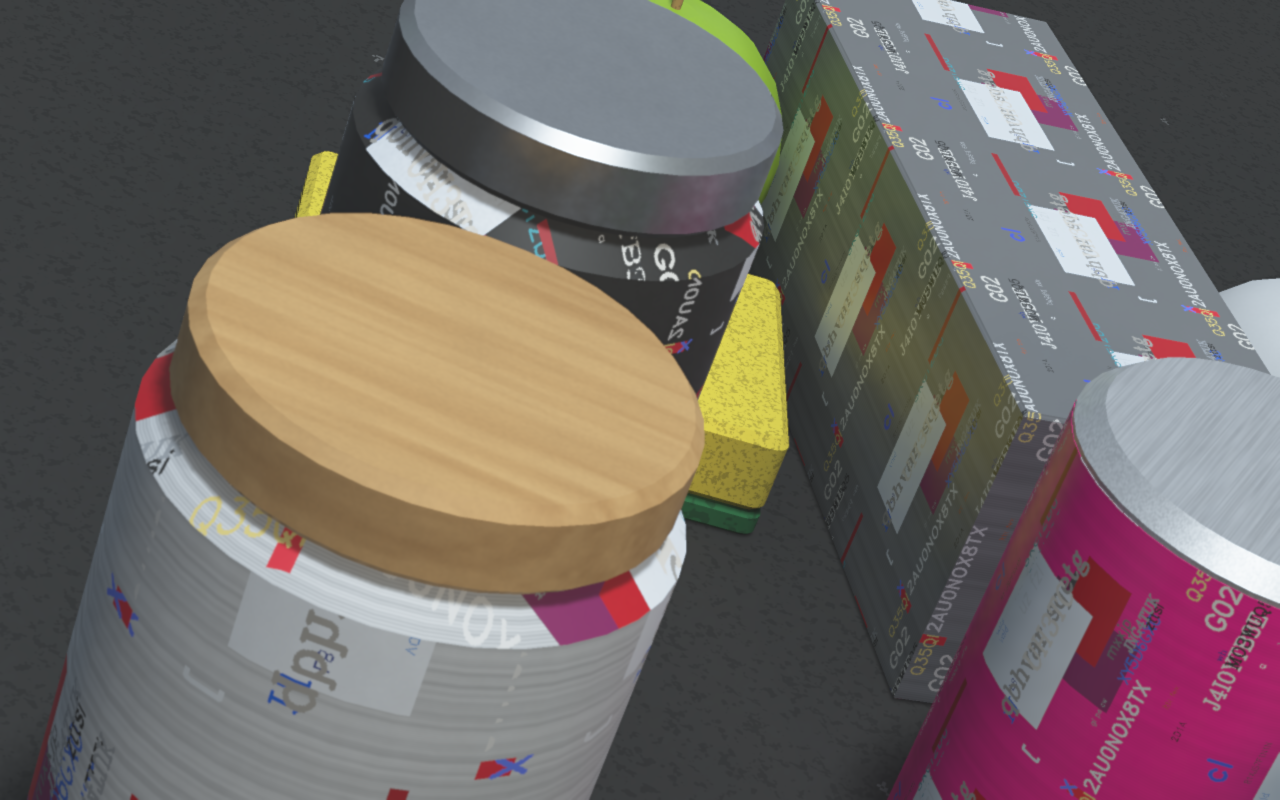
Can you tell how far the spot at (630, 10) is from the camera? 49.9 centimetres
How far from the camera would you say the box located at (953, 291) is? 59.5 centimetres
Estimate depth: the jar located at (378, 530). 37.5 centimetres
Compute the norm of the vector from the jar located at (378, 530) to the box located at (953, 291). 24.5 centimetres
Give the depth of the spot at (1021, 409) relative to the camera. 55.7 centimetres
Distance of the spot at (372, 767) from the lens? 39.0 centimetres
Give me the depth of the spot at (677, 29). 49.8 centimetres
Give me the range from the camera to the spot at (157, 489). 39.0 centimetres
